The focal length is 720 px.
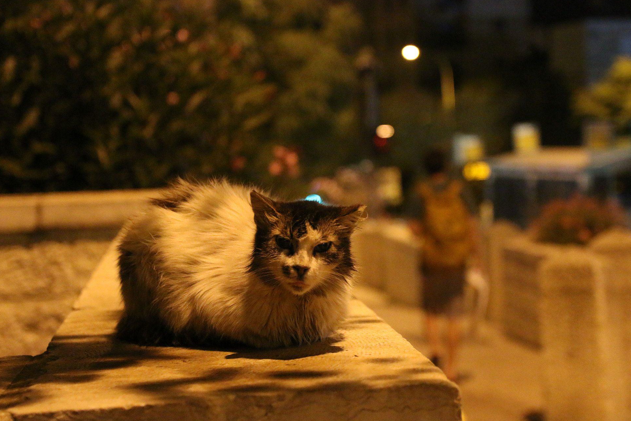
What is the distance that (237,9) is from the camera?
51.4ft

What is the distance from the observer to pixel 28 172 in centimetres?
597

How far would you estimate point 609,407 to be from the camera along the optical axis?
730 centimetres

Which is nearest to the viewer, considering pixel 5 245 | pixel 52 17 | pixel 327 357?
pixel 327 357

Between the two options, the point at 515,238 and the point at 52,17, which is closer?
the point at 52,17

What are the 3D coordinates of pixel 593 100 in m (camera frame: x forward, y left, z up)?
(16.90, -6.55, 2.59)

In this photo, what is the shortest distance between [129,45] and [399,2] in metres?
39.6

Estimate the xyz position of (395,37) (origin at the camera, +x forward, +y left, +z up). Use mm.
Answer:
(44173, -4911, 10640)

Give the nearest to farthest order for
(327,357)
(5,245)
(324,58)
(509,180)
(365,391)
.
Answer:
(365,391) → (327,357) → (5,245) → (324,58) → (509,180)

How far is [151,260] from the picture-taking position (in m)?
2.96

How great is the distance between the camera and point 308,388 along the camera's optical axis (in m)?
2.22

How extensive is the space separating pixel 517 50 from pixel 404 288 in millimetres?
31585

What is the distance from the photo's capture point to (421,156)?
1539 inches

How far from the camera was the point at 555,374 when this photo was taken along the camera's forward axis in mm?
7332

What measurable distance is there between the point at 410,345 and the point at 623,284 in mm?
6850

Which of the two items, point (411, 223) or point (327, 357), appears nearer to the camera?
point (327, 357)

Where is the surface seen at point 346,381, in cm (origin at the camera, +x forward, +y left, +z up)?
(226, -10, -54)

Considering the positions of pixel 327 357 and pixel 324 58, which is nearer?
pixel 327 357

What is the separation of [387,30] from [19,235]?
40.9 metres

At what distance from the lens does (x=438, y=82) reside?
44.5 meters

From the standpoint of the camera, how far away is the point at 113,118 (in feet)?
21.1

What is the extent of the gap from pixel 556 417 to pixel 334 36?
1317 centimetres

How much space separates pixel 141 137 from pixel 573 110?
2497 cm
